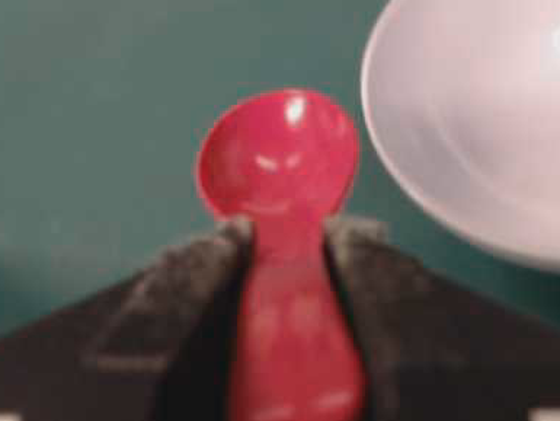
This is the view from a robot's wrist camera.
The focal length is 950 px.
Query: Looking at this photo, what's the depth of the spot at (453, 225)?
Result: 28.4 cm
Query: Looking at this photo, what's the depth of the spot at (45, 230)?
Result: 40.9 cm
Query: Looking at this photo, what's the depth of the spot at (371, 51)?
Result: 33.0 cm
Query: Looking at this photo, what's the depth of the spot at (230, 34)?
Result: 45.2 cm
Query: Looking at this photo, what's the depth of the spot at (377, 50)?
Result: 33.3 cm
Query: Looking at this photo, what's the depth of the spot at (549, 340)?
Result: 9.6 cm
